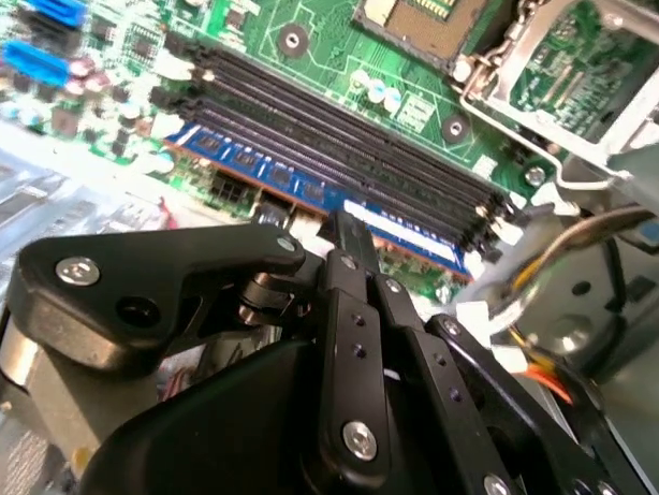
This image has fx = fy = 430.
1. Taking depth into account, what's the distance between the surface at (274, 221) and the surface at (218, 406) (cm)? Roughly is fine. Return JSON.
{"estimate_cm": 12}
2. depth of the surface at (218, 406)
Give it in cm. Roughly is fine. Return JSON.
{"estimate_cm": 7}
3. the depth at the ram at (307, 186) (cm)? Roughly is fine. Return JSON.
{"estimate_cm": 18}
